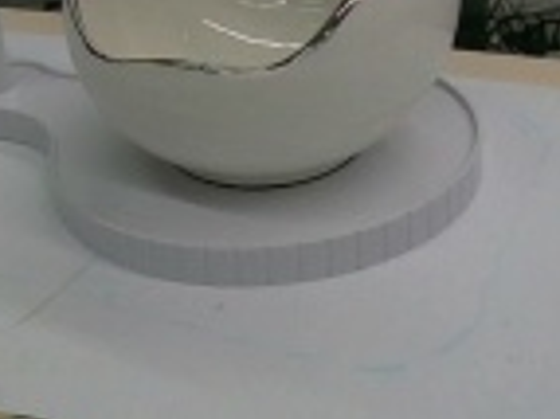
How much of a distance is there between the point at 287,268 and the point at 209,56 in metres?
0.107

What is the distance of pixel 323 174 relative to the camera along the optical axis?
306 mm

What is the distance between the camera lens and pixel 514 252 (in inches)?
11.45

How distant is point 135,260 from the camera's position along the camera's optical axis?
288 millimetres

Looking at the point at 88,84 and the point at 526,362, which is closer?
the point at 526,362

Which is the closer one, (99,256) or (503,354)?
(503,354)

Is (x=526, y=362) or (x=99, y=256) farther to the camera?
(x=99, y=256)

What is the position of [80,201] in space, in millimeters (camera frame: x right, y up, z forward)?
(-73, 3, 306)

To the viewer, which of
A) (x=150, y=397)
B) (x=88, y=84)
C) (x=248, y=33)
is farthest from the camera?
(x=248, y=33)

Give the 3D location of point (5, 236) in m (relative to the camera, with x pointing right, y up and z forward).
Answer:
(-0.104, -0.010, 0.313)

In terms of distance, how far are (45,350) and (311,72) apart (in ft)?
0.382

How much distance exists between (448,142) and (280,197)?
7.1 cm

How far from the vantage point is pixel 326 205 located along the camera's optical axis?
0.294m

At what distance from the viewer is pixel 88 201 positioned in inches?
12.03

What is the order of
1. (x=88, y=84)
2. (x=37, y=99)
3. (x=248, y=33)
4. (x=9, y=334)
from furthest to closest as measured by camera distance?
(x=37, y=99) > (x=248, y=33) > (x=88, y=84) > (x=9, y=334)

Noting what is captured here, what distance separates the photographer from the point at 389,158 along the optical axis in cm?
32.0

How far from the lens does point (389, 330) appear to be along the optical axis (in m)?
0.259

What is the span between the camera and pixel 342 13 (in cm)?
25.2

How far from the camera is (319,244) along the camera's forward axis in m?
0.278

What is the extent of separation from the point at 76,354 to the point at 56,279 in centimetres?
4.2

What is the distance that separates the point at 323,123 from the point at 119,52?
86 mm

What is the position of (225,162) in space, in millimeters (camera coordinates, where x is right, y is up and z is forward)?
(-19, 15, 282)

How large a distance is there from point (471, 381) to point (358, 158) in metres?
0.108
